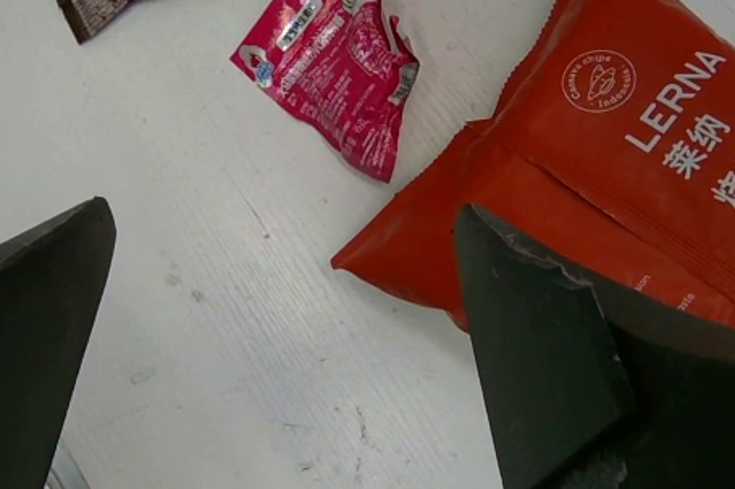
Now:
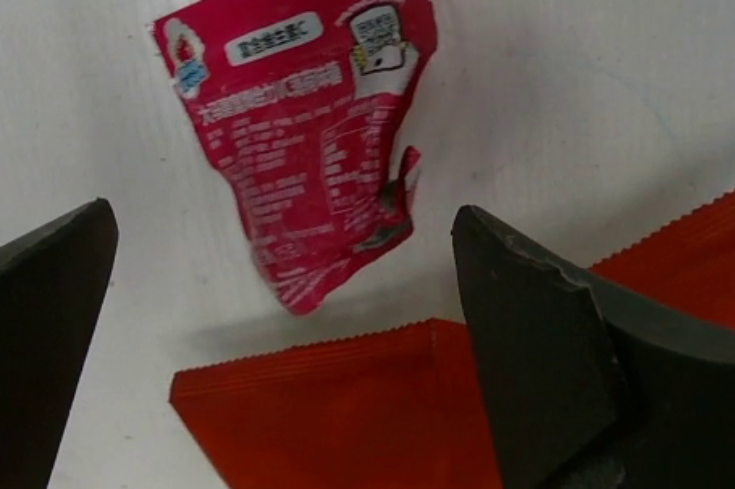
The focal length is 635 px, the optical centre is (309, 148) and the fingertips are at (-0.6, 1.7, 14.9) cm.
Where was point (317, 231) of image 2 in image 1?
[368, 92]
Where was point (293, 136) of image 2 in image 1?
[332, 62]
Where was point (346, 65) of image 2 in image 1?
[342, 11]
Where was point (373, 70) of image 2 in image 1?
[356, 0]
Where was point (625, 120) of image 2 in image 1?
out of view
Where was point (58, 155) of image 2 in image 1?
[204, 163]
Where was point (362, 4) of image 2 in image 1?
out of view
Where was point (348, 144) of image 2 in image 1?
[360, 37]
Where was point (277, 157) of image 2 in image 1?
[329, 76]
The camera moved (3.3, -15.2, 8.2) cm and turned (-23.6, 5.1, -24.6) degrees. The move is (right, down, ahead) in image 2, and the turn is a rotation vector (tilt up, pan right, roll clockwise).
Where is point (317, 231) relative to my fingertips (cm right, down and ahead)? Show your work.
Match in image 1: (368, 92)
Lens distortion: small
With the camera's turn undone = (368, 92) rotated by (23.6, -5.1, 24.6) degrees = (396, -166)
Disparity in y = -166 - 231 = -397 px
Pixels from centre = -166 - 148 = -314 px
Depth = (focal length * move down - pixels from centre * move ahead) / disparity = (635 * (-15.2) - (-314) * 8.2) / (-397) = (-9652 - (-2574.8)) / (-397) = -7077.2 / (-397) = 17.8 cm
Right of the camera = (x - centre x) * depth / focal length = (317 - 309) * 17.8 / 635 = 0.2 cm
Down from the camera = (y - centre y) * depth / focal length = (231 - 148) * 17.8 / 635 = 2.3 cm
Offset = (right, down, depth) - fingertips = (0.2, 2.3, 17.8) - (-0.6, 1.7, 14.9) = (0.8, 0.6, 2.9) cm
Is that point where the fingertips would close? no
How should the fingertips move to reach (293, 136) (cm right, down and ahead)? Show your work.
Match in image 1: (332, 62)
Lens distortion: small
With the camera's turn undone = (332, 62) rotated by (23.6, -5.1, 24.6) degrees = (376, -220)
Disparity in y = -220 - 136 = -356 px
Pixels from centre = -220 - 148 = -368 px
Depth = (focal length * move down - pixels from centre * move ahead) / disparity = (635 * (-15.2) - (-368) * 8.2) / (-356) = (-9652 - (-3017.6)) / (-356) = -6634.4 / (-356) = 18.6 cm
Right of the camera = (x - centre x) * depth / focal length = (293 - 309) * 18.6 / 635 = -0.5 cm
Down from the camera = (y - centre y) * depth / focal length = (136 - 148) * 18.6 / 635 = -0.4 cm
Offset = (right, down, depth) - fingertips = (-0.5, -0.4, 18.6) - (-0.6, 1.7, 14.9) = (0.1, -2.1, 3.7) cm
Is that point where the fingertips would close? no
